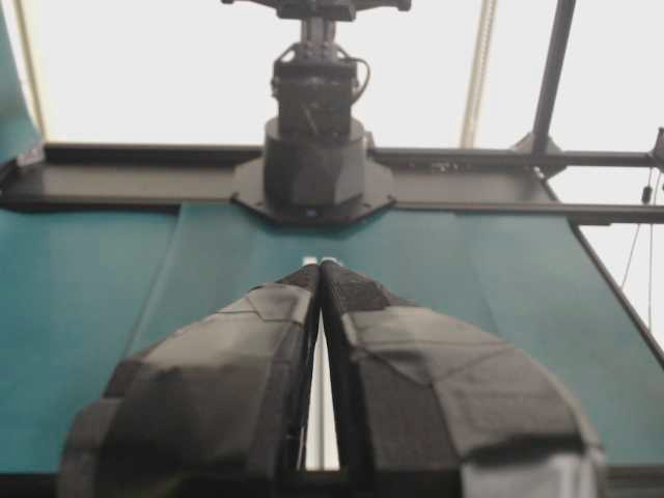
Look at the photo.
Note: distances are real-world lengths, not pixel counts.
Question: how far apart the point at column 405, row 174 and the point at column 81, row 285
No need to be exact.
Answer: Around 41 centimeters.

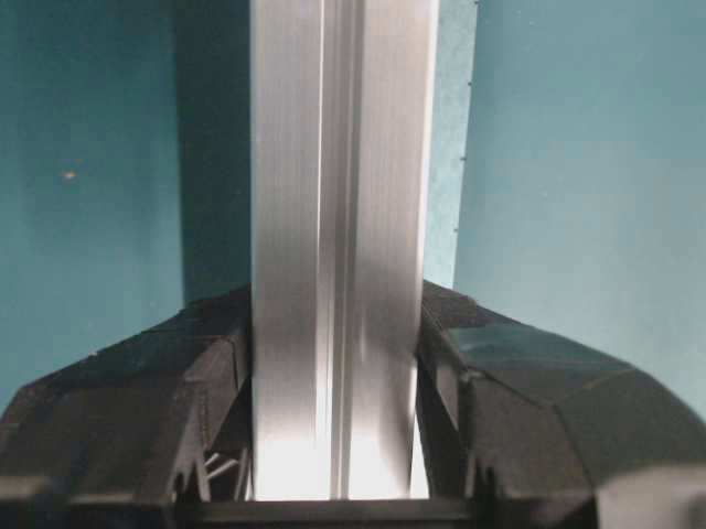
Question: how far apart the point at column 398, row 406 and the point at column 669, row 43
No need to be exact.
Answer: Around 12 centimeters.

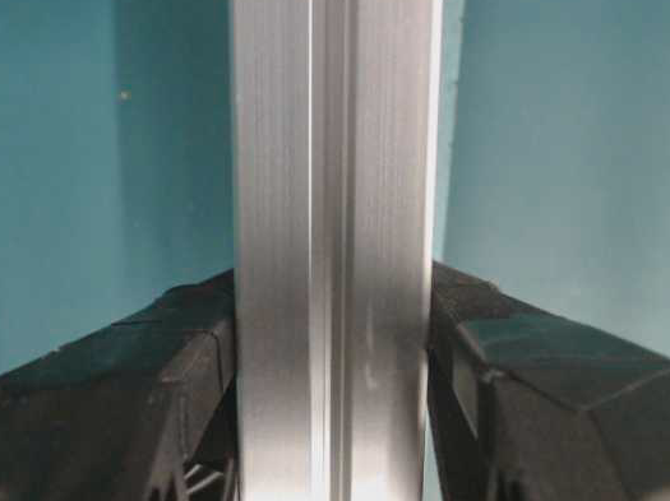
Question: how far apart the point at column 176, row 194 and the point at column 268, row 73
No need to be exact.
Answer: Around 16 centimeters.

